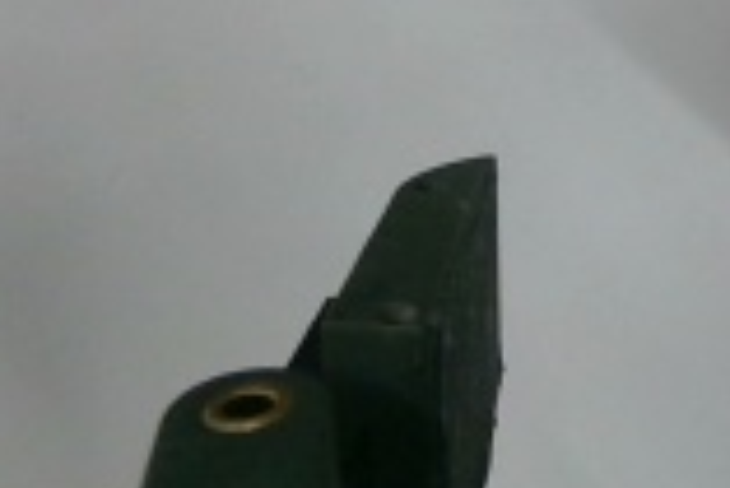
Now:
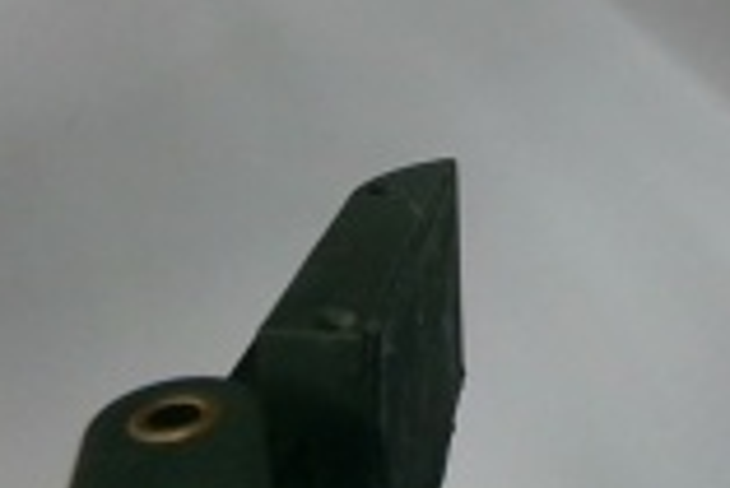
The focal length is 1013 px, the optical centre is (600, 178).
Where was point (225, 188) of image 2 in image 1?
[261, 238]
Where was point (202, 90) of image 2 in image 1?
[238, 143]
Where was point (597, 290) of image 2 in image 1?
[619, 335]
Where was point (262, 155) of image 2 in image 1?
[297, 206]
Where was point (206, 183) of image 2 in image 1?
[243, 233]
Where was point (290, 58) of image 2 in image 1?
[323, 111]
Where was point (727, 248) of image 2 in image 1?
out of view
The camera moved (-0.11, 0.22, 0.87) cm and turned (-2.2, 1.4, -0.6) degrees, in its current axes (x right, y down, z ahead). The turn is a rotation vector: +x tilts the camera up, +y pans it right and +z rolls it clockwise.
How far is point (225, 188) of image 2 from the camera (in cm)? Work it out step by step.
Same point in image 1: (261, 238)
Lens distortion: small
Corrected for the turn = (261, 238) rotated by (2.2, -1.4, 0.6) degrees = (233, 196)
Shift in x = 233 − 225 = 8 px, too small to triangulate
Depth ≈ 26.4 cm
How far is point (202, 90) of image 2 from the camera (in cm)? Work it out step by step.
Same point in image 1: (238, 143)
Lens distortion: small
Corrected for the turn = (238, 143) rotated by (2.2, -1.4, 0.6) degrees = (210, 100)
Shift in y = 100 − 90 = 10 px
Pixels from centre = 100 − 178 = -78 px
Depth = (focal length × move down − pixels from centre × move ahead) / shift = (1013 × 0.22 − (-78) × 0.87) / 10 = (222.86 − (-67.86)) / 10 = 290.72 / 10 = 29.1 cm
